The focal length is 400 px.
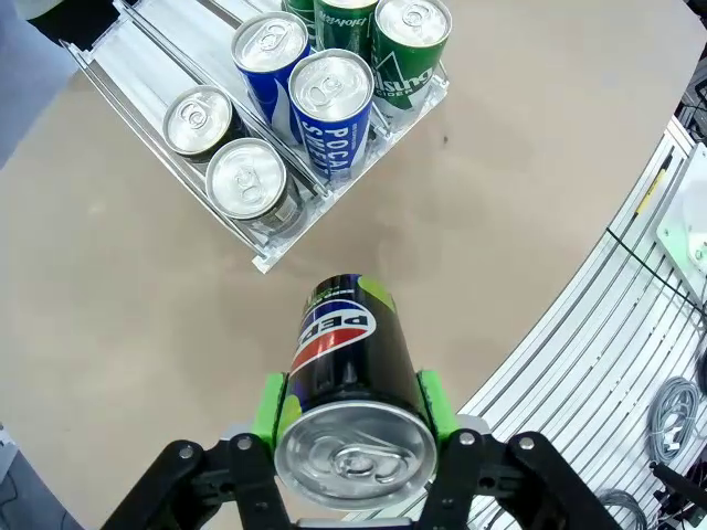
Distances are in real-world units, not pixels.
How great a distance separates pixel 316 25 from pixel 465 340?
0.989 ft

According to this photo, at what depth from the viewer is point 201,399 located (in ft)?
1.16

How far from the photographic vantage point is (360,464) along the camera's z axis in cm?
11.1

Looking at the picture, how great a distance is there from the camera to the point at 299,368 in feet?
0.43

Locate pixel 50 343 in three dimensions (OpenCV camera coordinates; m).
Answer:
(-0.350, 0.087, 0.354)

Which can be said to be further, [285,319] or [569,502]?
[285,319]

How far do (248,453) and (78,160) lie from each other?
0.43m

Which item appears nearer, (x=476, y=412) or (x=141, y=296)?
(x=141, y=296)

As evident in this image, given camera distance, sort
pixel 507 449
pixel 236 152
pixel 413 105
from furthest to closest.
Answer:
pixel 413 105
pixel 236 152
pixel 507 449

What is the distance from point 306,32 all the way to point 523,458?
25.2 cm

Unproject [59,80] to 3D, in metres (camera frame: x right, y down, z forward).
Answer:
(-0.387, -0.245, 0.372)

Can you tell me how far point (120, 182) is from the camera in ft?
1.19

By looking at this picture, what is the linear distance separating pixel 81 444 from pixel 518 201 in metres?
0.55

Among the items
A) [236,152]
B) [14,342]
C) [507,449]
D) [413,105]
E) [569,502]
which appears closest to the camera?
[569,502]

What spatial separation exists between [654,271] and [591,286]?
0.14m

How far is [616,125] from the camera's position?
14.66 inches

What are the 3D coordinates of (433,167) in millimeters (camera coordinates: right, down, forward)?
(74, -96, 367)

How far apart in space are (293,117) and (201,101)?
0.248ft

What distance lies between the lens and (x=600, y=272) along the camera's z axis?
0.50m

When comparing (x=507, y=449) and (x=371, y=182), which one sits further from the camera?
(x=371, y=182)

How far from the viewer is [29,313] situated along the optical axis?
356mm

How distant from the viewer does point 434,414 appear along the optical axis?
119 mm

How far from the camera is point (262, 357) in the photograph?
1.170 ft
